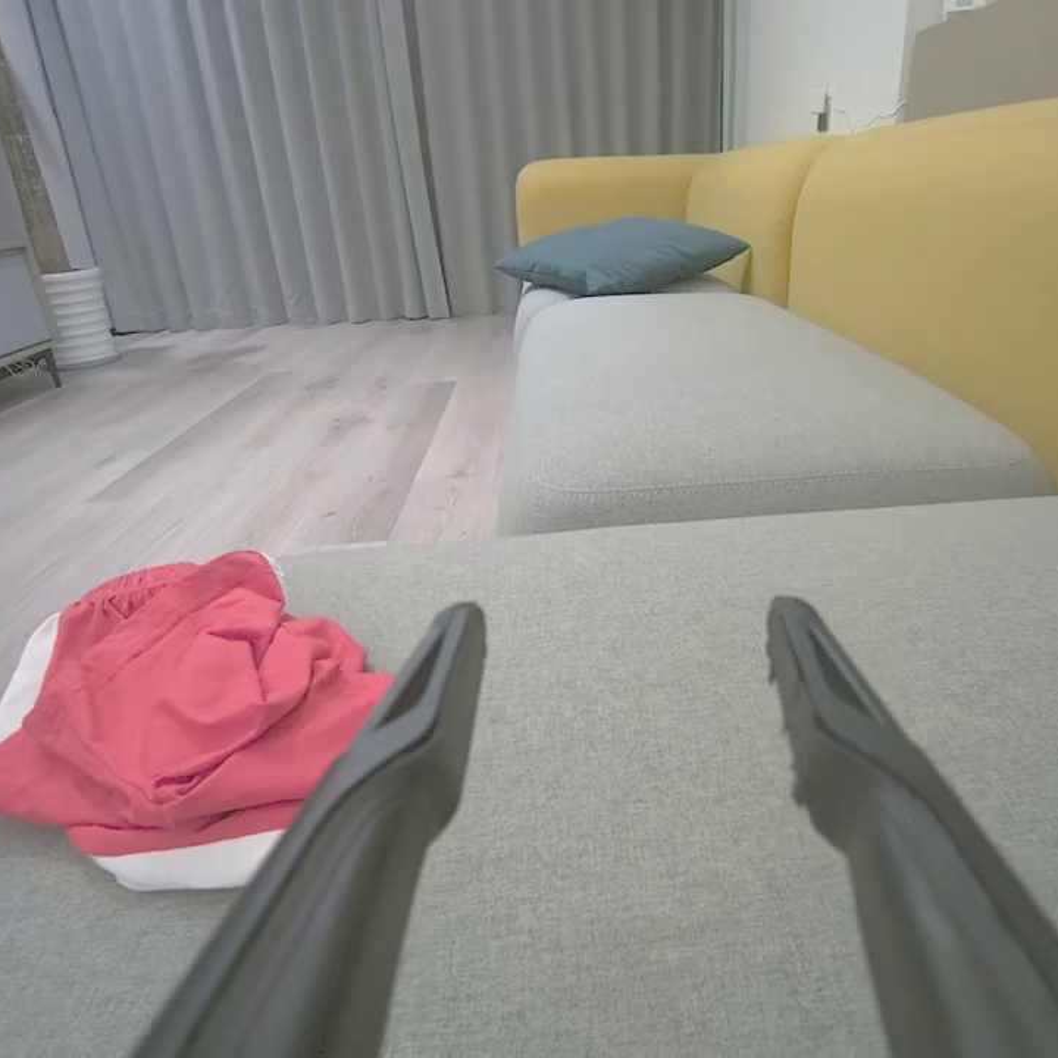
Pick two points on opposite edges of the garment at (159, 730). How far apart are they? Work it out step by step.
Actual size ≈ 15.4 cm
Edges: (74, 844), (276, 576)
Size in pixels = √((276 - 74)² + (844 - 576)²) = 336 px
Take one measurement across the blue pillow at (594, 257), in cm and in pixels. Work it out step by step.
Actual size ≈ 64.7 cm
Edges: (497, 263), (745, 248)
Size in pixels = √((745 - 497)² + (263 - 248)²) = 248 px
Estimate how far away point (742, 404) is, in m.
0.786
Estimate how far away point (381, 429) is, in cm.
198.4
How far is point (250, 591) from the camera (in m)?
0.371
